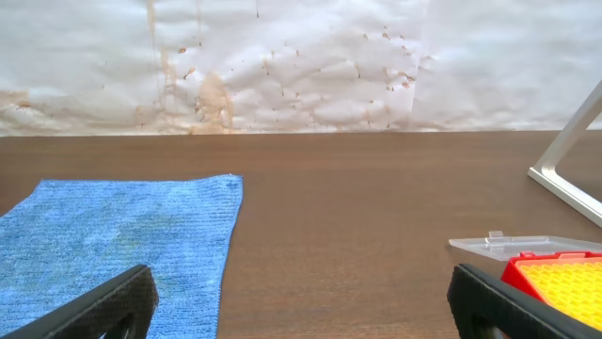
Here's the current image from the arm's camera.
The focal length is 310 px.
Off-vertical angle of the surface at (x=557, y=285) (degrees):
82
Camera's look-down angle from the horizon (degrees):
30
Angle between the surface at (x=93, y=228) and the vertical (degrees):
88
